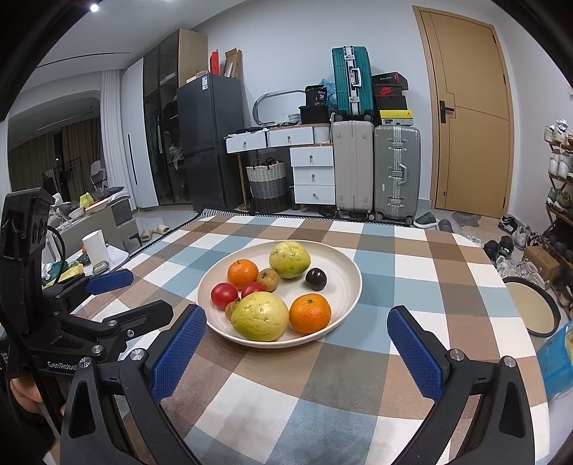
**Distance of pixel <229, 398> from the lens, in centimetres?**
14.8

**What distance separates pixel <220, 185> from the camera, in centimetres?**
222.3

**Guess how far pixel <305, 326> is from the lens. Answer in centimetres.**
19.5

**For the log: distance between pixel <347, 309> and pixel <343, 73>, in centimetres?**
189.1

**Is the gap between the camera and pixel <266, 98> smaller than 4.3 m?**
Yes

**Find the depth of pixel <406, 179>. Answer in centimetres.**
150.2

